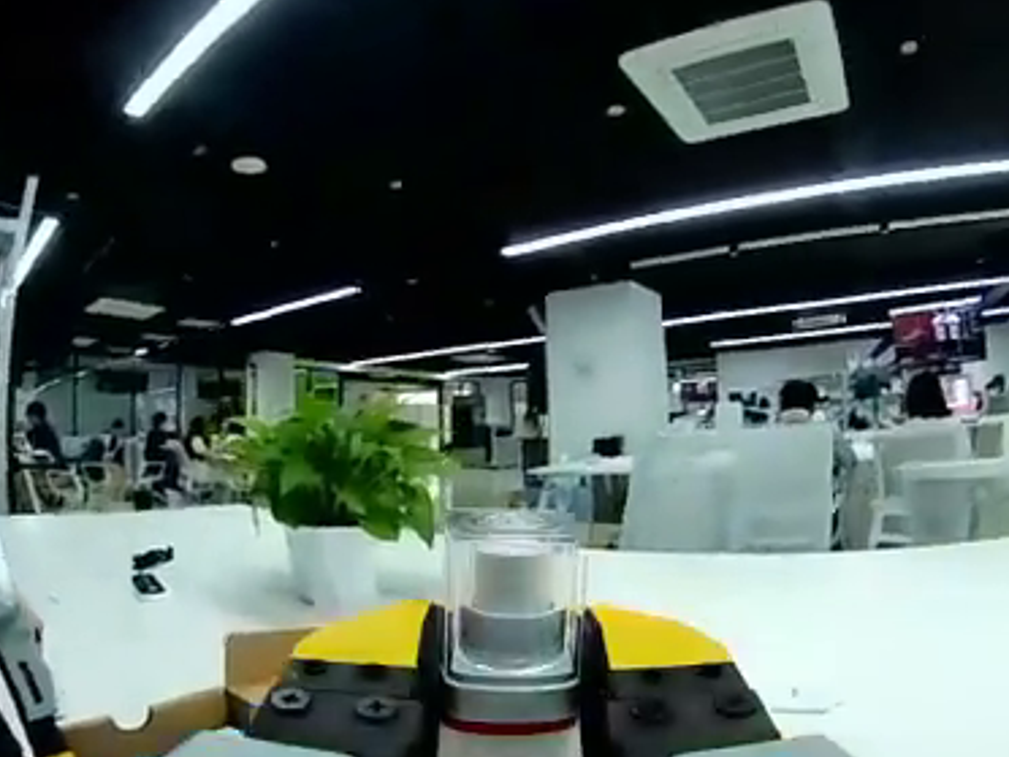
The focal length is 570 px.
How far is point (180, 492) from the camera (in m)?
4.772
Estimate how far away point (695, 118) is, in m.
2.608
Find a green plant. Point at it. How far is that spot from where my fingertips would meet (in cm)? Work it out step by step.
Where the fingertips would meet: at (535, 584), depth: about 12.8 cm
Green plant: at (326, 468), depth: about 80.1 cm
Forward = object depth - fingertip depth = 80.1 - 12.8 = 67.3 cm
Right of the fingertips: about -24.7 cm
Down from the fingertips: about 11.6 cm
Straight-line distance = sqrt(forward^2 + right^2 + down^2) = sqrt(67.3^2 + (-24.7)^2 + 11.6^2) = 72.6 cm
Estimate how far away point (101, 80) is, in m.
2.204
